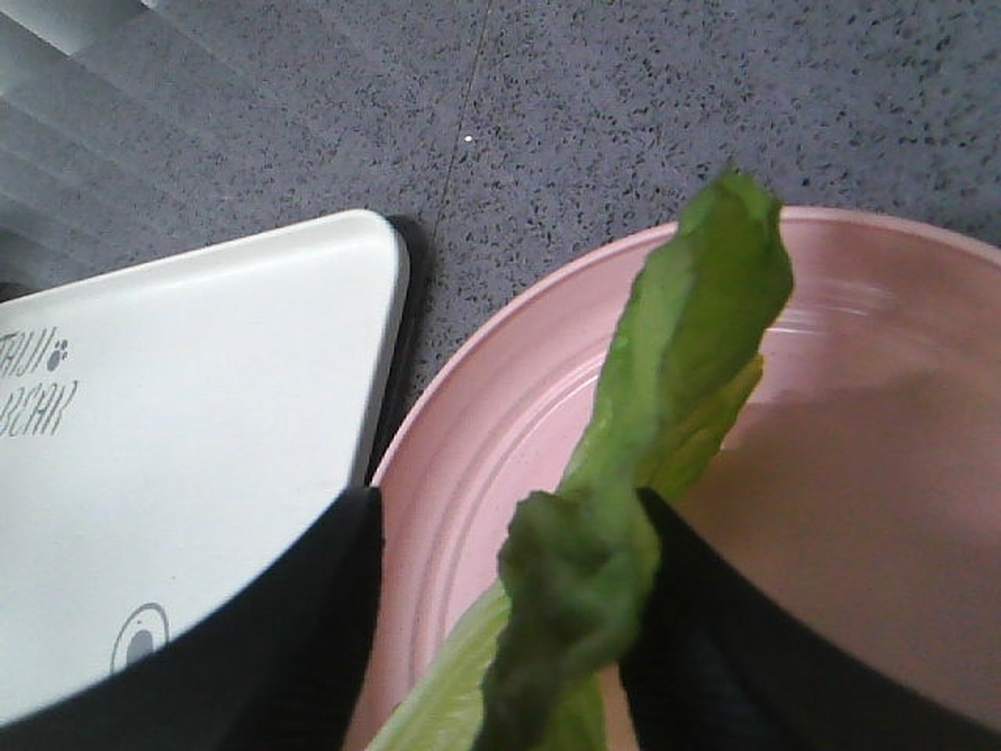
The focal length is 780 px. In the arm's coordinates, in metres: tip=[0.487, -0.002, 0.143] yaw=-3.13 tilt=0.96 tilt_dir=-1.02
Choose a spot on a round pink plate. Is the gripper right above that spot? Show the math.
Round pink plate: pixel (850, 493)
Spot straight below the gripper: (500, 547)
Error right in the picture ≈ 0.036 m
Error up in the picture ≈ 0.020 m
Picture right, in the arm's axes = (cos(yaw), sin(yaw)) = (cos(-3.13), sin(-3.13)) = (-1.000, -0.012)
Picture up, in the arm's axes = (-sin(yaw), cos(yaw)) = (0.012, -1.000)
Move = error right · picture right + error up · picture up = 0.036 · (-1.000, -0.012) + 0.020 · (0.012, -1.000) = (-0.036, -0.020) m
Target = tip + move = (0.487, -0.002) + (-0.036, -0.020) = (0.451, -0.022) m
Distance to move = √((-0.036)² + (-0.020)²) = 0.041 m
Lined up (within 0.02 m)? 0.041 ≥ 0.02, so no
